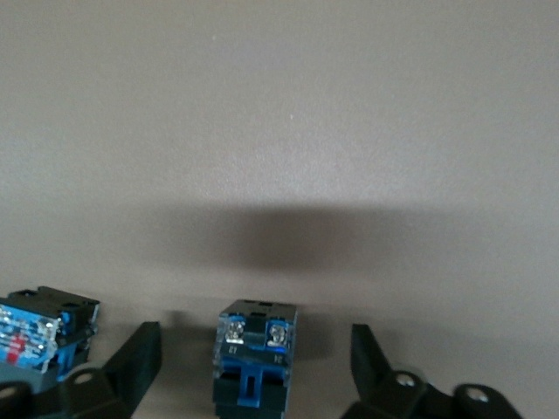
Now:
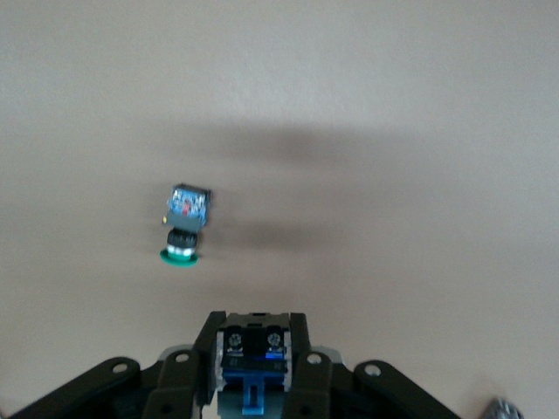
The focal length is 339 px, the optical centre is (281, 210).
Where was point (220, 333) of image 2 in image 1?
on the gripper
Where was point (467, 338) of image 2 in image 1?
out of view
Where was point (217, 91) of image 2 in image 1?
[114, 107]
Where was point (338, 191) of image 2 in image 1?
[359, 304]
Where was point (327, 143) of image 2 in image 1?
[331, 202]
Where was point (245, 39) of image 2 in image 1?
[167, 13]
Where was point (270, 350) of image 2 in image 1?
moved
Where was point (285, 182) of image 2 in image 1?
[245, 283]
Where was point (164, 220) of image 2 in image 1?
out of view
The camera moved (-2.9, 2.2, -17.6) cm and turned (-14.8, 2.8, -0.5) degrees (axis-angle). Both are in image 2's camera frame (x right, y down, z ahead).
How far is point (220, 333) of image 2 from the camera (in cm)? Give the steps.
In image 1: it moves with the camera, so can't triangulate
Estimated depth ~ 13.9 cm
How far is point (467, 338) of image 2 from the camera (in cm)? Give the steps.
In image 1: out of view, so can't triangulate
Estimated depth ~ 38.4 cm
